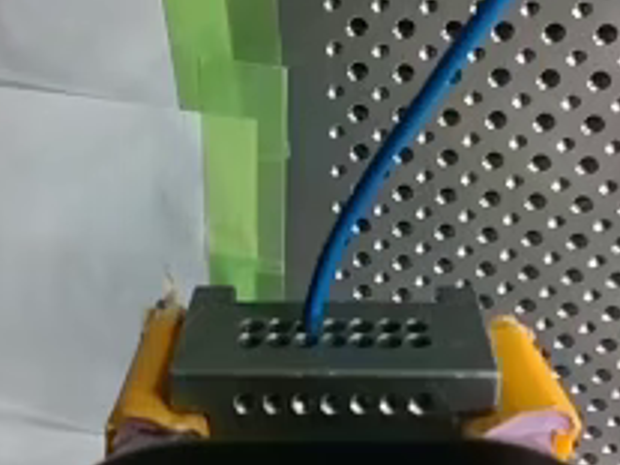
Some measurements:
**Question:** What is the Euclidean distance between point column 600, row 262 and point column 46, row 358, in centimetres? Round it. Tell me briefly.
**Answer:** Around 32 cm, point to point.

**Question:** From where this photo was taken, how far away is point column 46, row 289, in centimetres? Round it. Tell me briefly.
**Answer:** Close to 51 cm.

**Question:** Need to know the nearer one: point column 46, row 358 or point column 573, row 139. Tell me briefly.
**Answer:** Point column 573, row 139 is closest.

